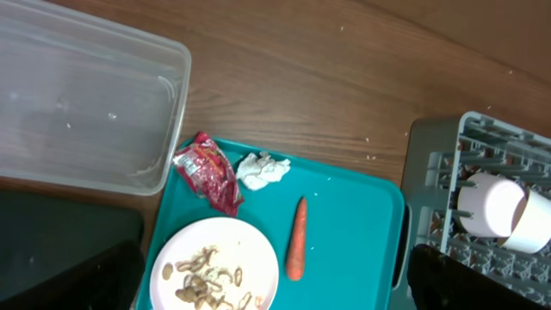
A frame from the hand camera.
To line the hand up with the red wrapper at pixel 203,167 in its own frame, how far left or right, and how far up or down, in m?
Left: 0.107 meters and down: 0.124 meters
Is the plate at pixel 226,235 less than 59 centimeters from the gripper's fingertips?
Yes
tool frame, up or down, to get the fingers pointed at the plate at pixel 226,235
Down
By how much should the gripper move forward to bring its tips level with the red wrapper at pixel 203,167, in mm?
290 millimeters
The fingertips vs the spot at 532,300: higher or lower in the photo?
Higher
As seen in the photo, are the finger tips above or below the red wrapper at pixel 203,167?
Below
